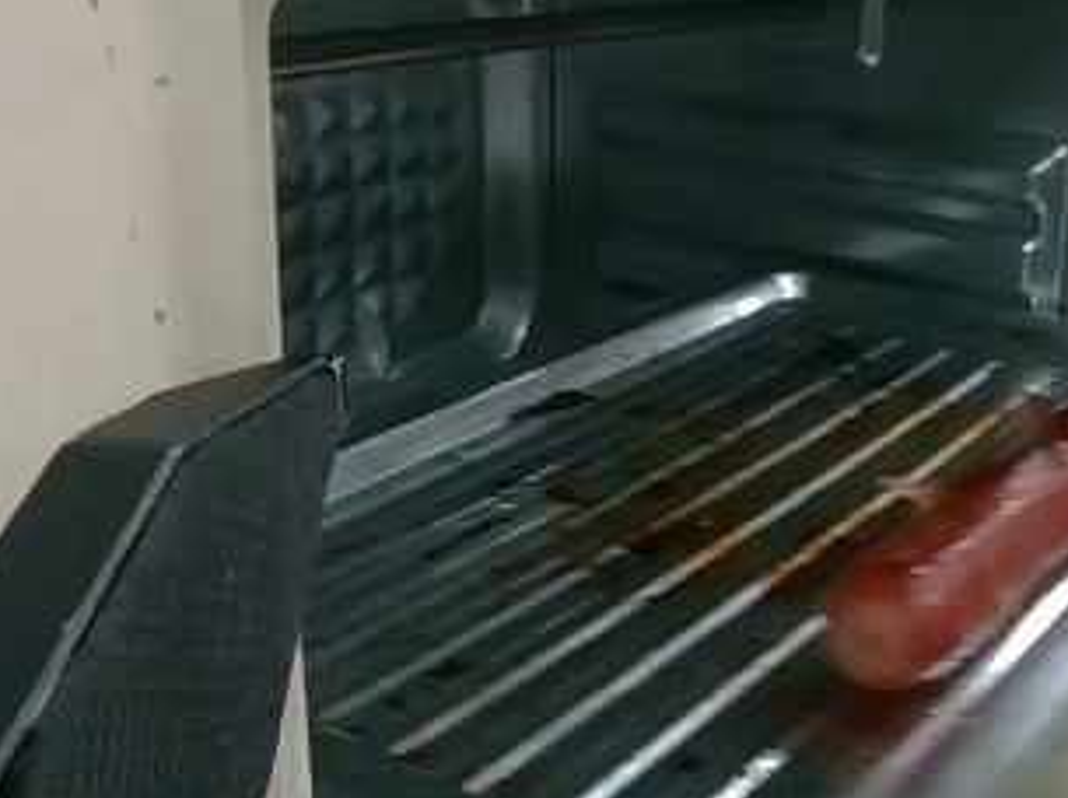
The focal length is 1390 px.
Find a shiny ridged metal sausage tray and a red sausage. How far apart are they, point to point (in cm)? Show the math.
Shiny ridged metal sausage tray: at (593, 747), depth ≈ 19.5 cm
Red sausage: at (936, 586), depth ≈ 20.4 cm
Offset across the image ≈ 5.4 cm
Depth offset = 20.4 − 19.5 = 0.9 cm
Straight-line distance = √(offset across the image² + depth offset²) = √(5.4² + 0.9²) = 5.5 cm
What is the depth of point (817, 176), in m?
0.40
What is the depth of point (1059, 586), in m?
0.23
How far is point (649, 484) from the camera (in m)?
0.29
